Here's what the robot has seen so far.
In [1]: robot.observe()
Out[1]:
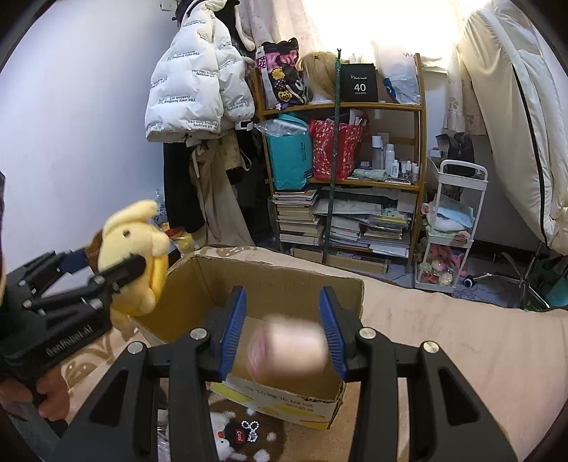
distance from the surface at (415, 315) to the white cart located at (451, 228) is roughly 21 in
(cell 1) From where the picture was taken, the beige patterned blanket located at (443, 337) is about 9 in away.
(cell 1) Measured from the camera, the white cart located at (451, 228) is 24 in away.
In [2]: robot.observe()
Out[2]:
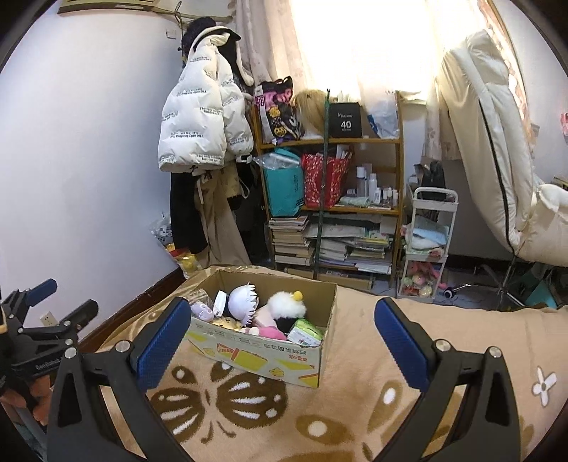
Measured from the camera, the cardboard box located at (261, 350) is 11 in away.
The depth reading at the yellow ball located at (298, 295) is 14 in.
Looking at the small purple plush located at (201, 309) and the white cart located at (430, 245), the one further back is the white cart.
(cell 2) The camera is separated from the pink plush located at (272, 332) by 12 in.
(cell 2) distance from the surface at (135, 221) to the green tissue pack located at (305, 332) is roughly 46 in
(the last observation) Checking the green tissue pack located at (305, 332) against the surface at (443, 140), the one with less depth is the green tissue pack located at (305, 332).
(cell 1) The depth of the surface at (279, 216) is 42 in.
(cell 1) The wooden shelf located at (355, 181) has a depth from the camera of 33 in.
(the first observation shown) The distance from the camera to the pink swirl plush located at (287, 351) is 11 in.
